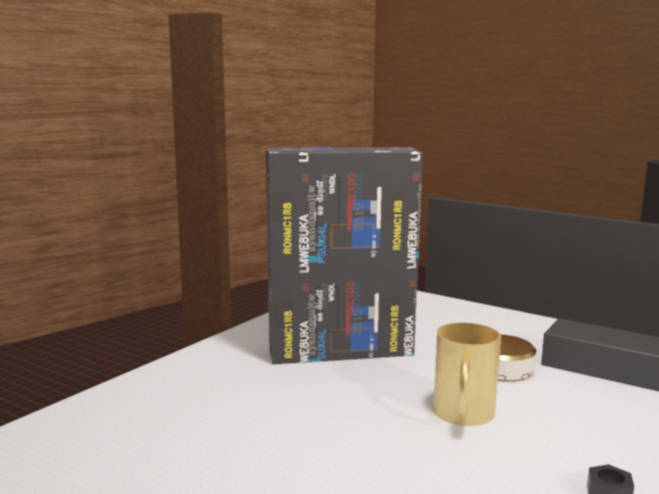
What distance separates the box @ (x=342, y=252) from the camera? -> Measured from the camera, the box @ (x=342, y=252) is 0.907 m away.
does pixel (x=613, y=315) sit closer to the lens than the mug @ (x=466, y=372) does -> no
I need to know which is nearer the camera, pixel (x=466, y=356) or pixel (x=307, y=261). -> Between pixel (x=466, y=356) and pixel (x=307, y=261), the one closer to the camera is pixel (x=466, y=356).
